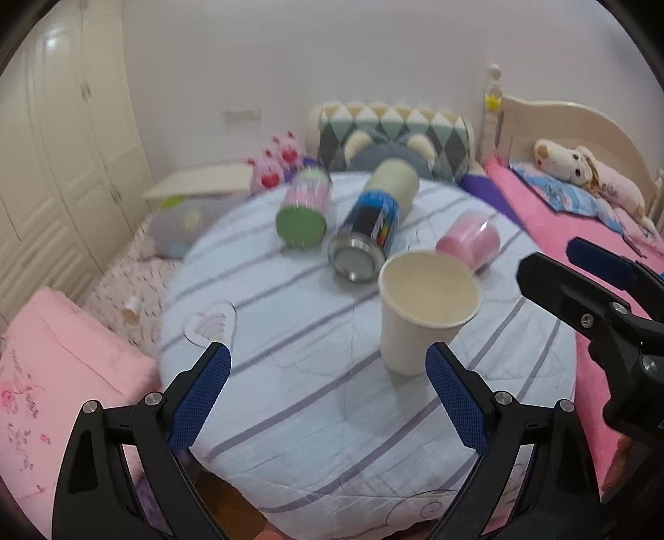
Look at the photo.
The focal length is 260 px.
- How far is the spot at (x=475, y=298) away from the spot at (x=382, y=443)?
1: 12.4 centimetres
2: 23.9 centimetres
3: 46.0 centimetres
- 1
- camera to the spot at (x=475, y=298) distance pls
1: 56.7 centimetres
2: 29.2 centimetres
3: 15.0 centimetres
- 3
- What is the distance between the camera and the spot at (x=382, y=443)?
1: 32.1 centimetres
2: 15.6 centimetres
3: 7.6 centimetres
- 2
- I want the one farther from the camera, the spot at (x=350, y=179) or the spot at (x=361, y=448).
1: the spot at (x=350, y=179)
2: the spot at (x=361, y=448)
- 1
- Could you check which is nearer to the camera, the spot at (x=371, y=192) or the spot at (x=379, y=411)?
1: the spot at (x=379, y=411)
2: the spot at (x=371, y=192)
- 1
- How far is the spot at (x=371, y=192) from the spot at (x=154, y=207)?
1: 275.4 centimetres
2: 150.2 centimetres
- 2
